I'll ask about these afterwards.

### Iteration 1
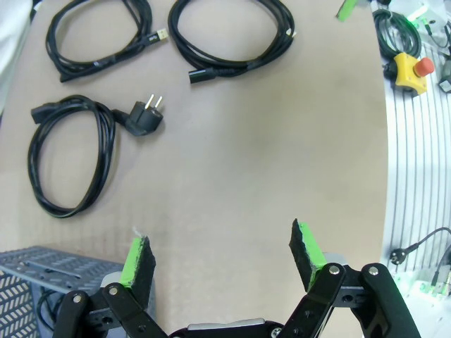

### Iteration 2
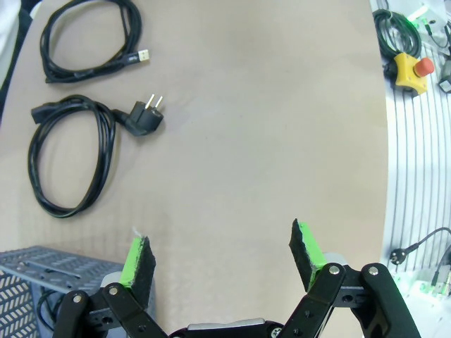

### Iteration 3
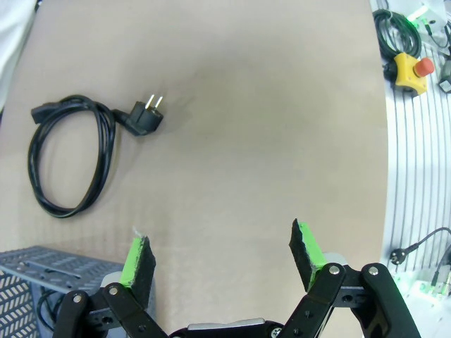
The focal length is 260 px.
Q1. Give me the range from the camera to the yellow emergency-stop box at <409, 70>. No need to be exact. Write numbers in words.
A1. Forty centimetres.

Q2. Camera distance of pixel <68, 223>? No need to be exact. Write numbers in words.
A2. Twenty-nine centimetres.

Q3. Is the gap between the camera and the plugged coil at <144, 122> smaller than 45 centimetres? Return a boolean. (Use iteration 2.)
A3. True

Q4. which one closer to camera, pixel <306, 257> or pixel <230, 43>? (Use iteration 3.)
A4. Pixel <306, 257>.

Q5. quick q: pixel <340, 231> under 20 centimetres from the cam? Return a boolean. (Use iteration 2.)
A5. False

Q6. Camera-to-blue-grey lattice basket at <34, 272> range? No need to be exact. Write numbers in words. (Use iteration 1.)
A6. Nineteen centimetres.

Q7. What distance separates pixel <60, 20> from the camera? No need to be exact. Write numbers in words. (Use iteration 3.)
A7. Thirty-two centimetres.

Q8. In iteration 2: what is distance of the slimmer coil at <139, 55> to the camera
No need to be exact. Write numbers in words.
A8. Thirty centimetres.

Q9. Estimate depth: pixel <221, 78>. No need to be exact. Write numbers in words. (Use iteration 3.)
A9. Thirty-two centimetres.

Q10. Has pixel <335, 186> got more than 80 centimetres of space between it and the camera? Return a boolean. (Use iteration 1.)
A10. False

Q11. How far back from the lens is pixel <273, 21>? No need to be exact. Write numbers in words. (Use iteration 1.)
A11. Thirty-three centimetres.

